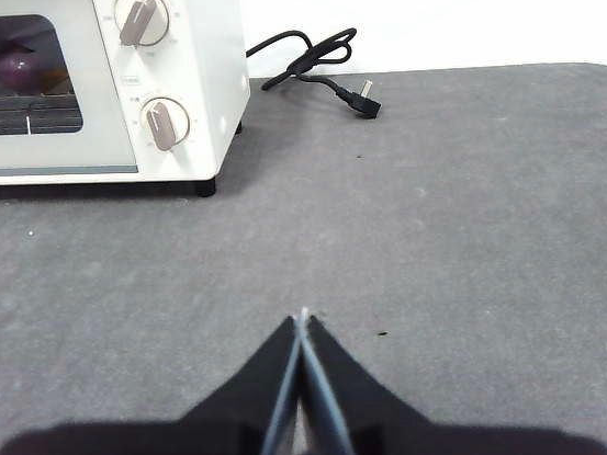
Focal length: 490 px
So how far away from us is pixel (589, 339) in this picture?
27.8 cm

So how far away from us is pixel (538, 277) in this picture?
32.4 cm

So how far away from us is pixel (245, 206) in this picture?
41.9 cm

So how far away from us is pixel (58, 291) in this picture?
33.6 cm

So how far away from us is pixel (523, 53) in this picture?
69.7 cm

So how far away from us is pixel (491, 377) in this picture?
25.9 cm

